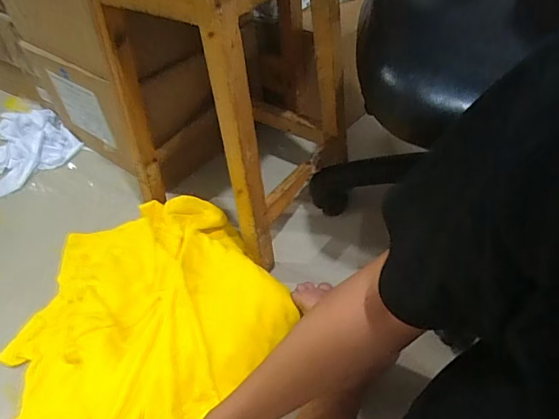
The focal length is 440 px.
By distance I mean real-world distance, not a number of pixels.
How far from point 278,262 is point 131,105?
1.204 ft

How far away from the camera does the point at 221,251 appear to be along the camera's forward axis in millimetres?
739

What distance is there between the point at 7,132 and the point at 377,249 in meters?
0.971

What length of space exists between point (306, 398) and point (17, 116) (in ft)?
3.498

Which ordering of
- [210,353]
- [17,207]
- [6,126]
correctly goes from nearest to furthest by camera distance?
1. [210,353]
2. [17,207]
3. [6,126]

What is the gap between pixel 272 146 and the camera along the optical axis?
1050 millimetres

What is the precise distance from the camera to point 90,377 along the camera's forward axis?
586mm

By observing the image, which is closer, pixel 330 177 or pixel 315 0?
pixel 315 0

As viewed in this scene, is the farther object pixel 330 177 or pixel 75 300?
pixel 330 177

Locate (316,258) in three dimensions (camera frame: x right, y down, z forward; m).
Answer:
(0.068, 0.090, 0.813)

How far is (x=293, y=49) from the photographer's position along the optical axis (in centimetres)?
92.3

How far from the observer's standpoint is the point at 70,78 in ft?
2.991

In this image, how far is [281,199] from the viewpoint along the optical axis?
735 mm

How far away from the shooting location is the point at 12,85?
4.194 ft

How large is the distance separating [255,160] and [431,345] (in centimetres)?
37.1

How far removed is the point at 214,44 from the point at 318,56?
0.870 feet

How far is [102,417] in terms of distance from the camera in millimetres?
549

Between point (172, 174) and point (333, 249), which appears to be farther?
point (172, 174)

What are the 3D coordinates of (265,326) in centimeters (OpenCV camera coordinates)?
(-2.1, 17.4, 65.3)

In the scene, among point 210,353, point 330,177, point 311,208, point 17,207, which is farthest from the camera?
point 17,207

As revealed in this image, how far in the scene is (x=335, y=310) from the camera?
436 millimetres

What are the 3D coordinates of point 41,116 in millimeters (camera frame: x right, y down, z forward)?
(-616, -241, 1136)

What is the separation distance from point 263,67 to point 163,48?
1.318 ft
